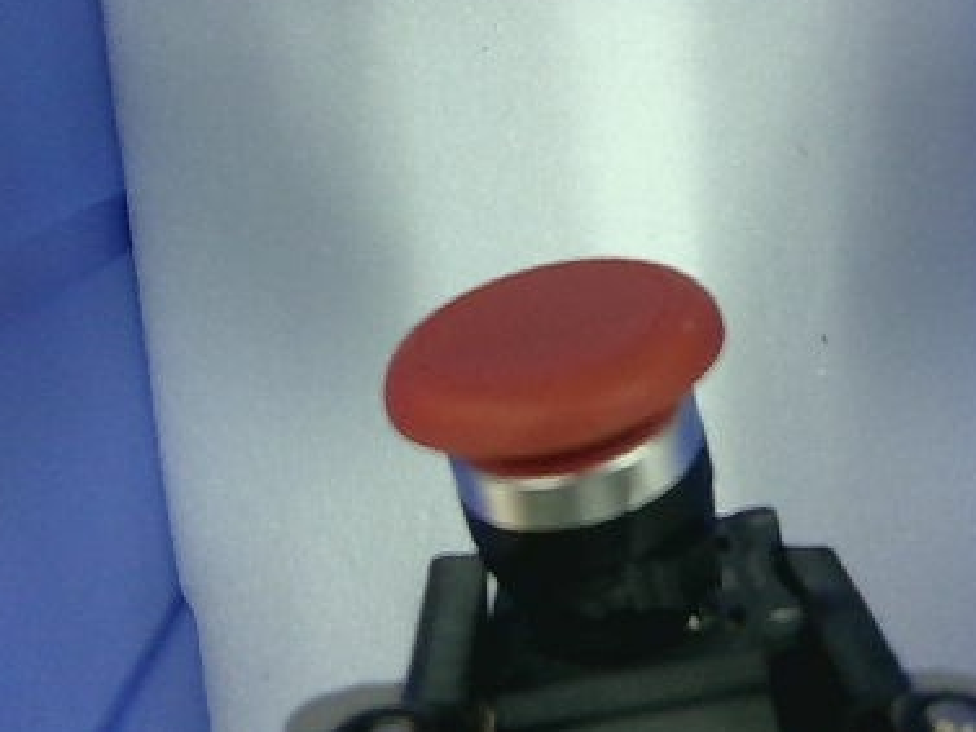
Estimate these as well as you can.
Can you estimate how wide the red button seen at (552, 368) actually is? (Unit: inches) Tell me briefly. Looks like 1.6 in.
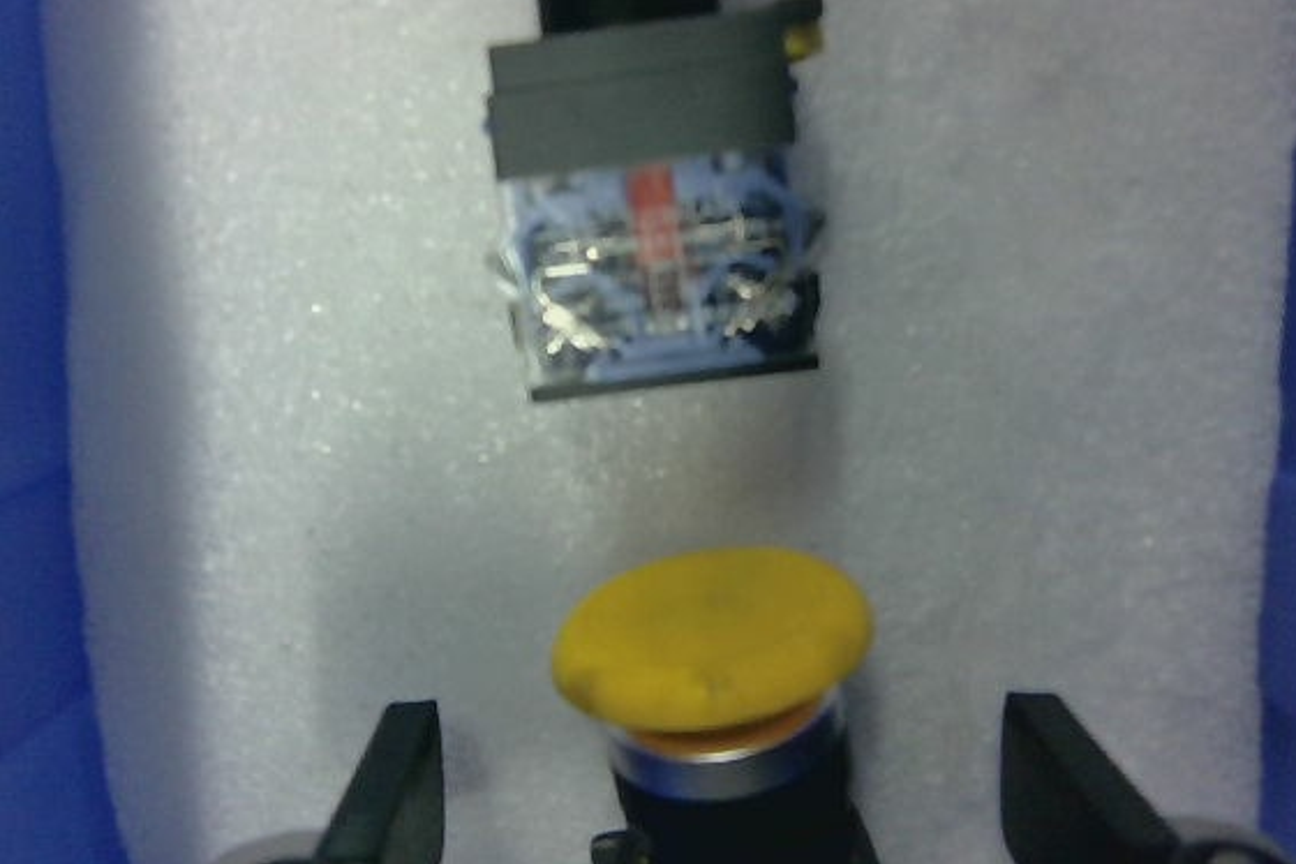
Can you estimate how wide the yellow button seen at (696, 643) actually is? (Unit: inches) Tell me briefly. Looks like 1.6 in.
